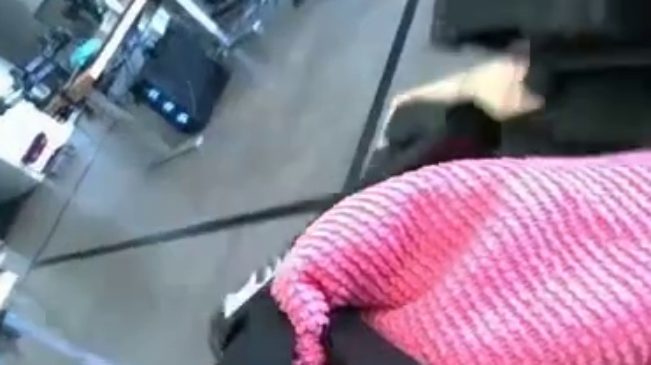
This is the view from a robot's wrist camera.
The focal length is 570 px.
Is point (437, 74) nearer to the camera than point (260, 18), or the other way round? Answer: point (437, 74)
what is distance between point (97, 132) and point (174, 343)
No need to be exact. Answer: approximately 3.1 meters
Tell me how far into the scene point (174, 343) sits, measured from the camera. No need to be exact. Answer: approximately 2.3 meters
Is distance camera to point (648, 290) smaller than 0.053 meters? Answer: no
